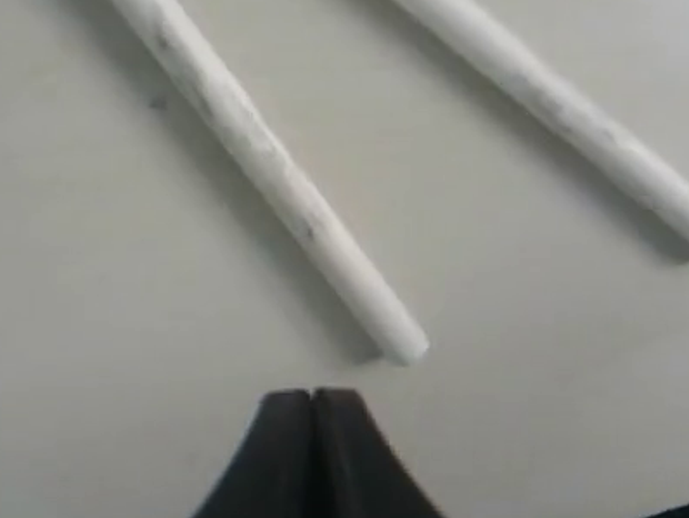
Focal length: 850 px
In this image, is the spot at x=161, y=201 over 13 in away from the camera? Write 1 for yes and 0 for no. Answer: 0
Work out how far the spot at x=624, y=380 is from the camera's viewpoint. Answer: About 306 mm from the camera.
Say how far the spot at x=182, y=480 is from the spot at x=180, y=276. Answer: My estimate is 66 mm.
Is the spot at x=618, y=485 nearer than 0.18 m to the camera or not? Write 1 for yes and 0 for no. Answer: 0
